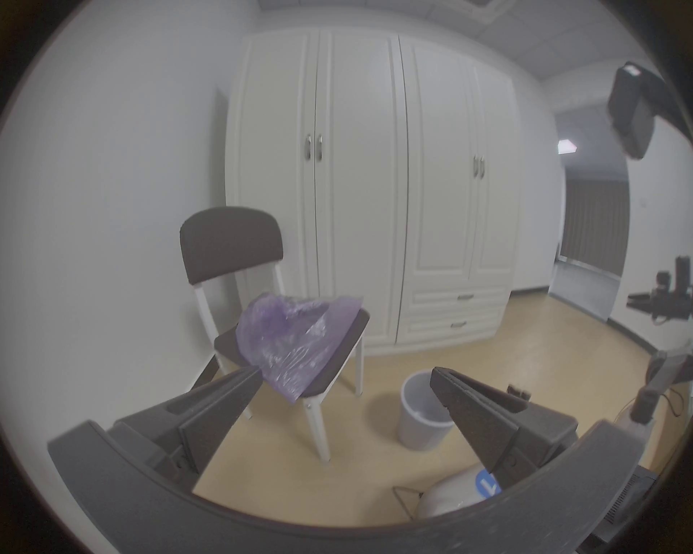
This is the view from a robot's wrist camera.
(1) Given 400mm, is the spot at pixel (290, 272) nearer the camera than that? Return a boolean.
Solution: false
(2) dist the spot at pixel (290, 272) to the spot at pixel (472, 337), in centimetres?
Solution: 117.9cm
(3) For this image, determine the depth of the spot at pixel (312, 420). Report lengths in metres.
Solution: 0.380m
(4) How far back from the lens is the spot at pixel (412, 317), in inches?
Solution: 37.5in
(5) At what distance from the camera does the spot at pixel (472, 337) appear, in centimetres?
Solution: 105.6cm
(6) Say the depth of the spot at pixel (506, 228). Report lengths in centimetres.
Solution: 84.2cm
